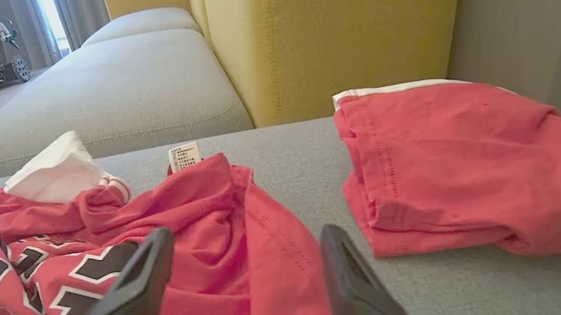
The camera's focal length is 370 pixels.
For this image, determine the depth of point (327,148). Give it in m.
0.363 m
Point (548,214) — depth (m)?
0.191 m
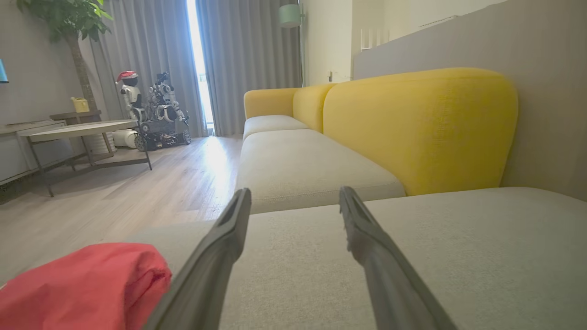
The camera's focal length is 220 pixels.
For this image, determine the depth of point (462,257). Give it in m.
0.319 m
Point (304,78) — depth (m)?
3.441 m
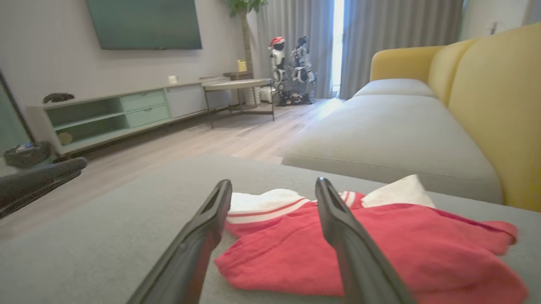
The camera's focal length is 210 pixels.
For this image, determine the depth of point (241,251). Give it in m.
0.216 m
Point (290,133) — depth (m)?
1.981 m
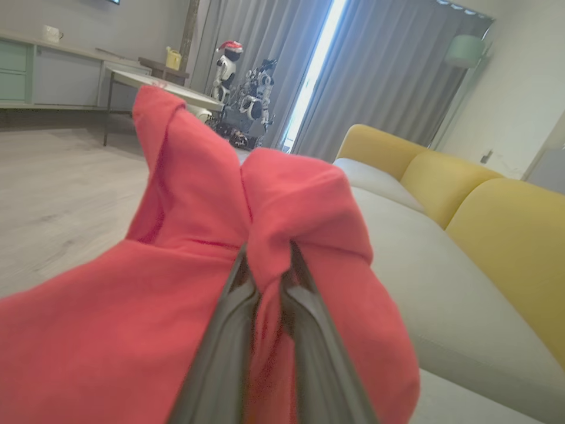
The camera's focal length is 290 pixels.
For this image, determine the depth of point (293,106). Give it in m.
3.579 m
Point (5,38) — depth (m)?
1.277 m
